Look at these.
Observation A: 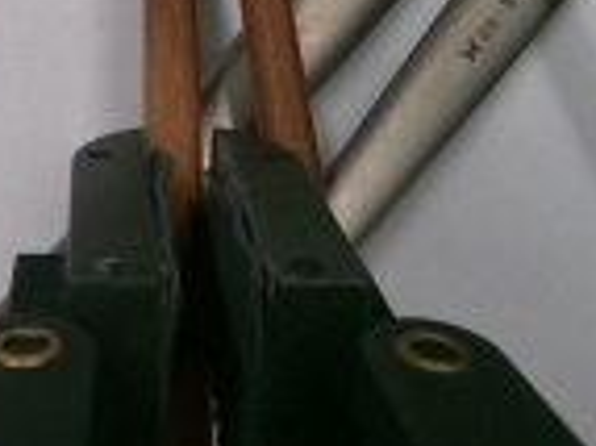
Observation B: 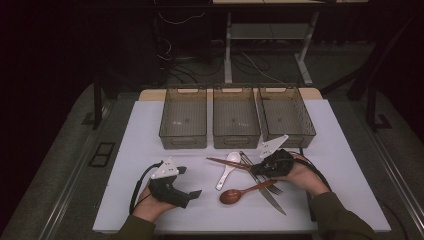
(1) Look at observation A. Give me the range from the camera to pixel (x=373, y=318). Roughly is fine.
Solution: 75 mm
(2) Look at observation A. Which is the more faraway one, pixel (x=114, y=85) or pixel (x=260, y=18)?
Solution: pixel (x=114, y=85)
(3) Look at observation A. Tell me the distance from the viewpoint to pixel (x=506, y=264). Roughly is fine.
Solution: 128 mm
